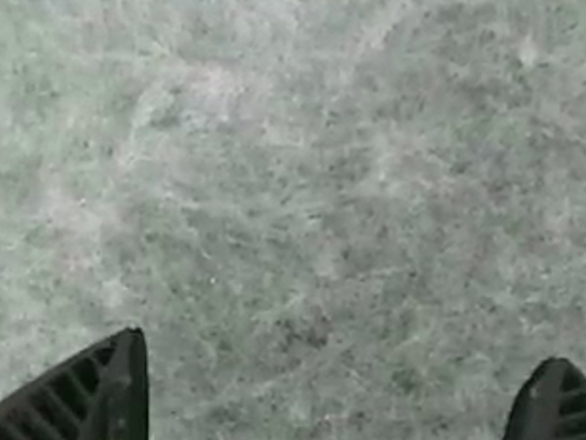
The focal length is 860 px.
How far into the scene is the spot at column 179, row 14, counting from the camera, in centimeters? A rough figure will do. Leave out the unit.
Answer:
15
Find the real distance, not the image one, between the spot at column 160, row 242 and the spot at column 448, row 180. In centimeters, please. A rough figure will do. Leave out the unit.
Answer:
5
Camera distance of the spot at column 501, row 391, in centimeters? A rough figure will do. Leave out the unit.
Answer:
16
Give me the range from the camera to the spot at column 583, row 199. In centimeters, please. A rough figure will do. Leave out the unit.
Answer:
16
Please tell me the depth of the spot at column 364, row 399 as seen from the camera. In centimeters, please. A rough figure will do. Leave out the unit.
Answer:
16
